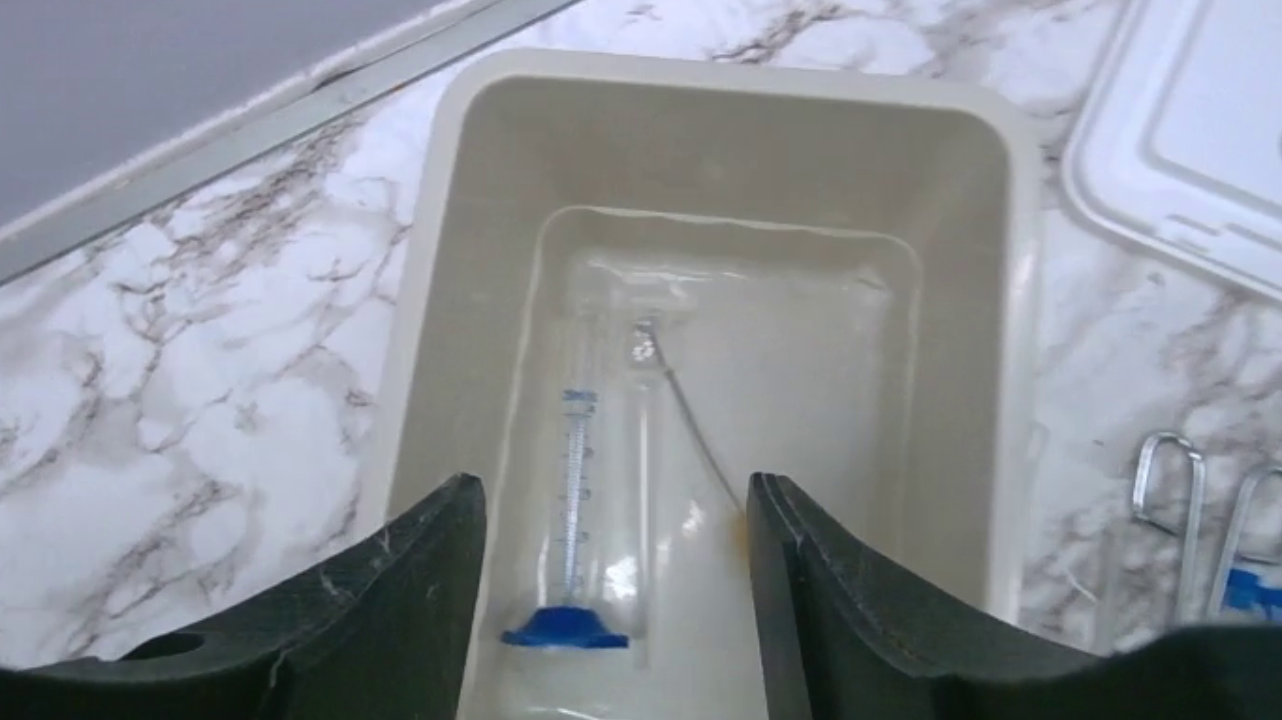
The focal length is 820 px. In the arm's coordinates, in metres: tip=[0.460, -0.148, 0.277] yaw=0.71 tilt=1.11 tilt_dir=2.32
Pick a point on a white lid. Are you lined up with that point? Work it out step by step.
White lid: pixel (1275, 70)
Going straight down, the gripper lands at: (679, 549)
Offset right in the image ≈ 0.306 m
Offset up in the image ≈ 0.232 m
Image right, in the arm's axes = (cos(yaw), sin(yaw)) = (cos(0.71), sin(0.71)) = (0.758, 0.652)
Image up, in the arm's axes = (-sin(yaw), cos(yaw)) = (-0.652, 0.758)
Move = offset right × image right + offset up × image up = 0.306 × (0.758, 0.652) + 0.232 × (-0.652, 0.758) = (0.081, 0.375) m
Target = tip + move = (0.460, -0.148) + (0.081, 0.375) = (0.541, 0.227) m
Distance to move = √(0.081² + 0.375²) = 0.384 m
Lined up (within 0.02 m)? 0.384 ≥ 0.02, so no
